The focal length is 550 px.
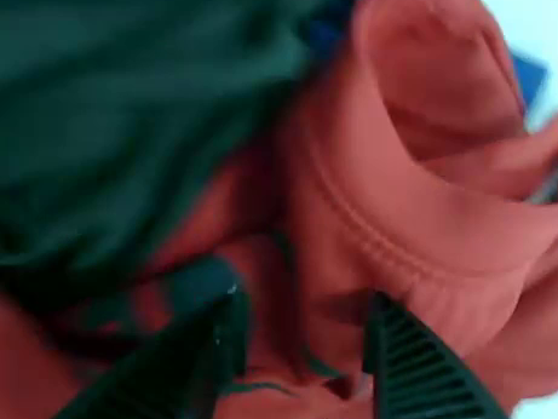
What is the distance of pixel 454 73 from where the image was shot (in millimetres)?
148

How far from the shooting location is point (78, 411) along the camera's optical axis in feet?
0.29

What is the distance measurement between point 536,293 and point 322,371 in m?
0.07

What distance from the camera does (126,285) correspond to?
0.530ft

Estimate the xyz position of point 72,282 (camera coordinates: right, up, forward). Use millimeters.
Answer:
(-63, -22, 166)

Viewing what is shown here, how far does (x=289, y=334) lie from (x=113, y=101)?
75 mm

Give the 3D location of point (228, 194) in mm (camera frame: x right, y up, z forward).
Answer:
(-14, 4, 149)

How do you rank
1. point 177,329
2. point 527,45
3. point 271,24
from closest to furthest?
point 177,329, point 271,24, point 527,45

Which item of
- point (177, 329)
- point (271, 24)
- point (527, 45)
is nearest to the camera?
point (177, 329)

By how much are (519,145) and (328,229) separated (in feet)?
0.17

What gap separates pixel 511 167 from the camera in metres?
0.14

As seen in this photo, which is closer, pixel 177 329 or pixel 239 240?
pixel 177 329

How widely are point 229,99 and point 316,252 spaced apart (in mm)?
46

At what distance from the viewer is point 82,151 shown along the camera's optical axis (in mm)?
143

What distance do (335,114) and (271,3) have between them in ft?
0.14

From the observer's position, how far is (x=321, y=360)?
0.446 feet

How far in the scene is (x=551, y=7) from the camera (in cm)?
17.1

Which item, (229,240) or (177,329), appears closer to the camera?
(177,329)

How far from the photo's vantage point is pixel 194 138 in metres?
0.15

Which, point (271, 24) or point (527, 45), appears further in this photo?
point (527, 45)

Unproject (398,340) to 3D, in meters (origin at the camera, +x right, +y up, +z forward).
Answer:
(0.024, -0.026, 0.109)

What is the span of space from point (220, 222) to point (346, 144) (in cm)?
4.8

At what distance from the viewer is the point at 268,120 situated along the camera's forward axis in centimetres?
14.6
